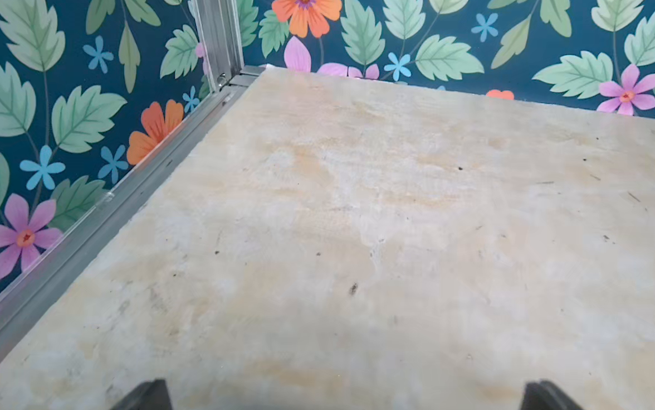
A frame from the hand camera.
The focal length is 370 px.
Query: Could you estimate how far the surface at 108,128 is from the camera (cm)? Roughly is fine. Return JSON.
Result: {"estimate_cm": 35}
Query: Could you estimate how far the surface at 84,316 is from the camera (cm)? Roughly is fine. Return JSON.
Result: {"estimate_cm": 24}
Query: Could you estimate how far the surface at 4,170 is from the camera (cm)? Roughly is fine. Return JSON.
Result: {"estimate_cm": 27}
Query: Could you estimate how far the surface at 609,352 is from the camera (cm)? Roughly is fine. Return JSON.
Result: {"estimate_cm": 20}
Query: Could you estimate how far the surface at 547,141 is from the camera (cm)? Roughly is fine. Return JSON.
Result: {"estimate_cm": 35}
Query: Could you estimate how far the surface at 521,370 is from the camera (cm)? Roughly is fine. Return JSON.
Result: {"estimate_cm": 19}
